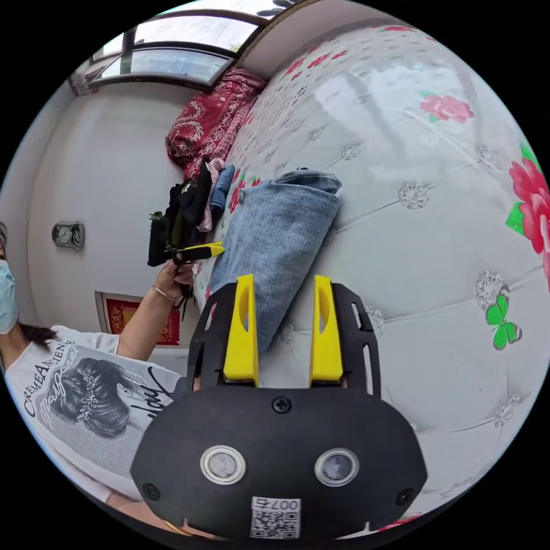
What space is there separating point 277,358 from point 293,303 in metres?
0.08

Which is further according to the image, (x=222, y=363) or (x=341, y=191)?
(x=341, y=191)

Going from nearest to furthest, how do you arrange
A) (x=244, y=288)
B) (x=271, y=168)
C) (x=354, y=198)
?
(x=244, y=288), (x=354, y=198), (x=271, y=168)

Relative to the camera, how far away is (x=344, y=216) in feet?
0.51

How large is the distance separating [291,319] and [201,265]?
27.72 inches

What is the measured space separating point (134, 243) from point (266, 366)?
1.70 meters

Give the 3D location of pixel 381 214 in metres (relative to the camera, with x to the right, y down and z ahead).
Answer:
(0.095, -0.061, 0.121)

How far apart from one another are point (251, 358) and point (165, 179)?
1.72 m

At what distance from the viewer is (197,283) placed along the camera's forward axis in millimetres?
770

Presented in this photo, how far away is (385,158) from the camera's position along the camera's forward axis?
4.42 inches

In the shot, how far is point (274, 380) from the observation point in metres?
0.20

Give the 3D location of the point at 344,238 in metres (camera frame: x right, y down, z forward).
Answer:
(0.069, -0.044, 0.152)

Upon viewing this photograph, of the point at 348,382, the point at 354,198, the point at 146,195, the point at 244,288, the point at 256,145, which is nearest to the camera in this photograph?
the point at 348,382

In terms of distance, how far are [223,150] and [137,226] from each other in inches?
40.91

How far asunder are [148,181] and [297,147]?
1.57m

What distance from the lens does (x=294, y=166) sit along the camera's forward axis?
0.24 metres

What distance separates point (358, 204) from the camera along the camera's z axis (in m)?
0.14

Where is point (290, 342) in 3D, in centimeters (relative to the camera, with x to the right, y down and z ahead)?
(1.7, 7.6, 19.2)

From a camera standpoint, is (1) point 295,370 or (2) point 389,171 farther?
(1) point 295,370

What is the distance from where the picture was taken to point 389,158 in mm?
109

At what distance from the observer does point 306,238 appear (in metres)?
0.15

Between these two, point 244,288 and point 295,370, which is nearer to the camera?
point 244,288

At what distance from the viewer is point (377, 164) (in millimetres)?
121
